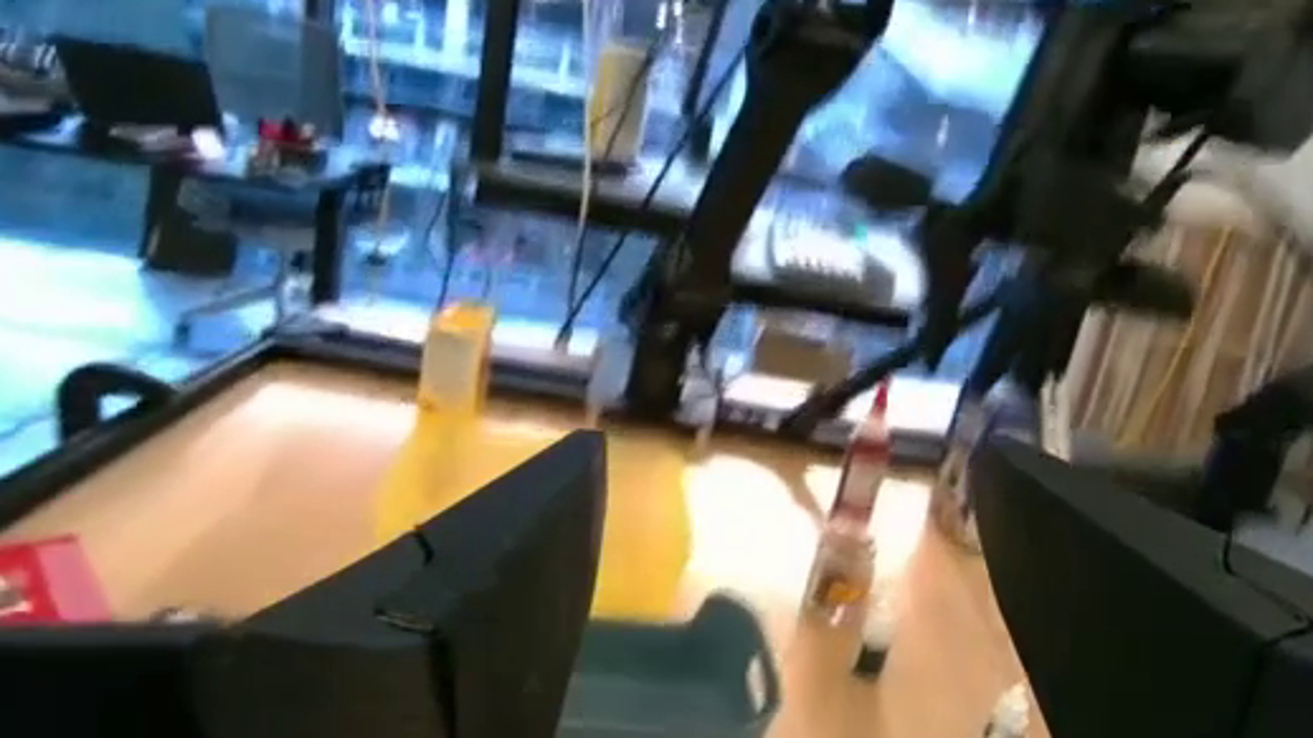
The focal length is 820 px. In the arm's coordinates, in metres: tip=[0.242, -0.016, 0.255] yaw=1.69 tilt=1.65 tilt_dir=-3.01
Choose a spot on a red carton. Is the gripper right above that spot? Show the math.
Red carton: pixel (26, 582)
Spot straight below the gripper: below the picture
Error right in the picture ~ -0.211 m
Error up in the picture ~ 0.135 m
Picture right, in the arm's axes = (cos(yaw), sin(yaw)) = (cos(1.69), sin(1.69)) = (-0.119, 0.993)
Picture up, in the arm's axes = (-sin(yaw), cos(yaw)) = (-0.993, -0.119)
Move = error right * picture right + error up * picture up = -0.211 * (-0.119, 0.993) + 0.135 * (-0.993, -0.119) = (-0.109, -0.226) m
New position = tip + move = (0.242, -0.016) + (-0.109, -0.226) = (0.133, -0.242) m
Distance to move = sqrt((-0.109)**2 + (-0.226)**2) = 0.251 m
Lined up (within 0.02 m)? 0.251 >= 0.02, so no
